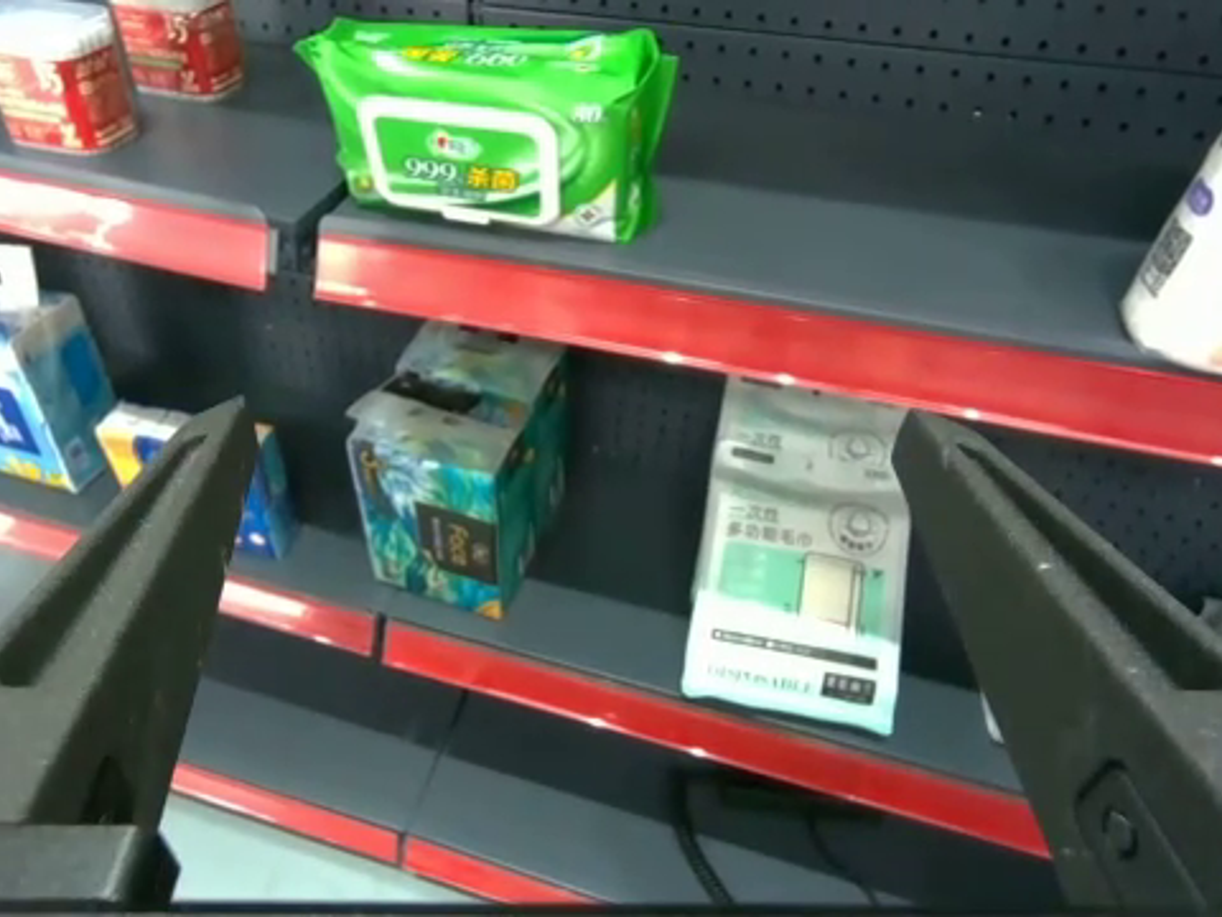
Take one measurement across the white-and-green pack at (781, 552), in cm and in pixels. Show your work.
Actual span ≈ 17.2 cm
Opposite edges: (703, 540), (904, 571)
Span in pixels = √((904 - 703)² + (571 - 540)²) = 203 px
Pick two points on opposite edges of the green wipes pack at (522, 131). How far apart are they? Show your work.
Actual span ≈ 18.5 cm
Opposite edges: (334, 123), (659, 137)
Span in pixels = √((659 - 334)² + (137 - 123)²) = 325 px
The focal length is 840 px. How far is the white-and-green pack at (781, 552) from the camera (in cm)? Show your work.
Distance from the camera = focal length × actual span / span in pixels = 840 × 17.2 / 203 = 71.2 cm
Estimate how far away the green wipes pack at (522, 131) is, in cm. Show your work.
Distance from the camera = focal length × actual span / span in pixels = 840 × 18.5 / 325 = 47.8 cm
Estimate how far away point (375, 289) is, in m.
0.50
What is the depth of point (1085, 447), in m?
0.76
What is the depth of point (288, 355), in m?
0.94
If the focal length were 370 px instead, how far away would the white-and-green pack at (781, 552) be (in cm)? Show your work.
Distance from the camera = focal length × actual span / span in pixels = 370 × 17.2 / 203 = 31.3 cm
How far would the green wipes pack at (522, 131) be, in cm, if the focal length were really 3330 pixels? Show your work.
Distance from the camera = focal length × actual span / span in pixels = 3330 × 18.5 / 325 = 189.6 cm
